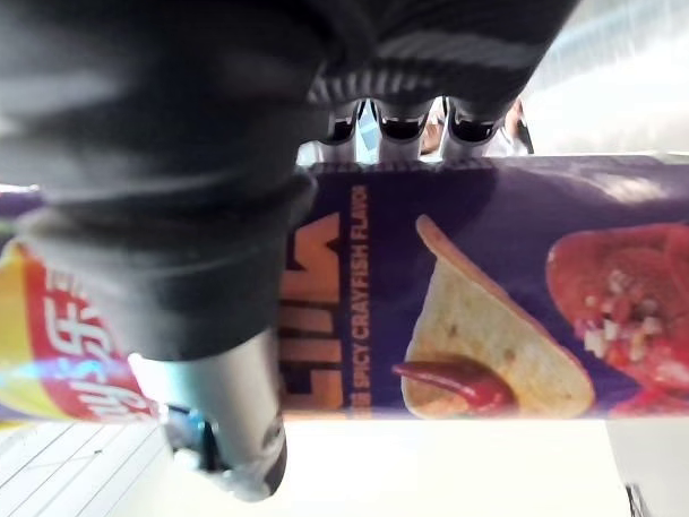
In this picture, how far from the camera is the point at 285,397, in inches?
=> 3.3
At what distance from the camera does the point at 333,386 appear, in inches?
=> 3.3
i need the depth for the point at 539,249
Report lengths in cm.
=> 8.4
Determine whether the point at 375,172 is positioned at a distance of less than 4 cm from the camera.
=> No.
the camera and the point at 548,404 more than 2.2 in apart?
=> Yes.
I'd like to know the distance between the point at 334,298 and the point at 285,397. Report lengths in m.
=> 0.028
